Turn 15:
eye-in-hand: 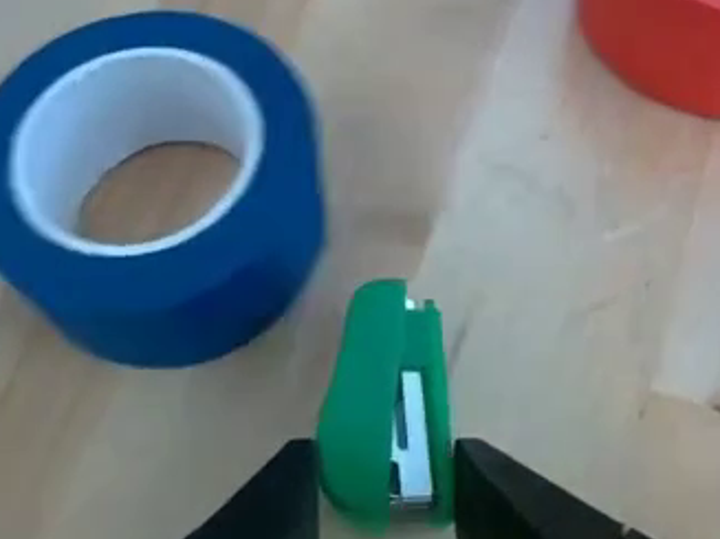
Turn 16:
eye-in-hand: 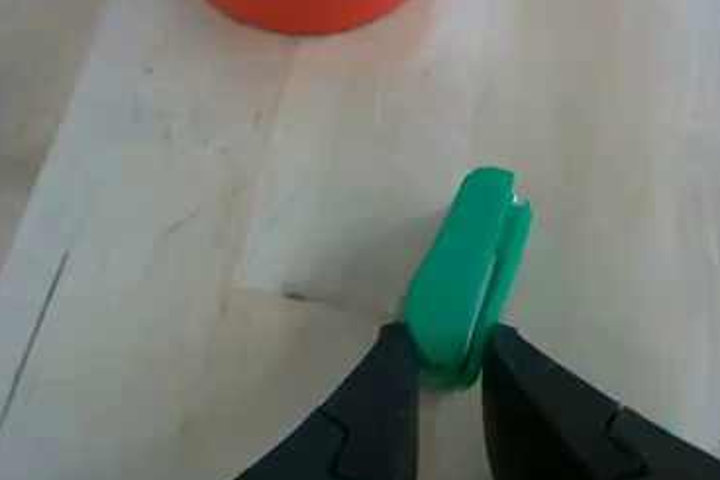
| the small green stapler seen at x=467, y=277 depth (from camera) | 0.107 metres. |
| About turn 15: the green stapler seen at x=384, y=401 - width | 0.020 metres. |
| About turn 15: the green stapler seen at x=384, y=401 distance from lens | 0.108 metres. |
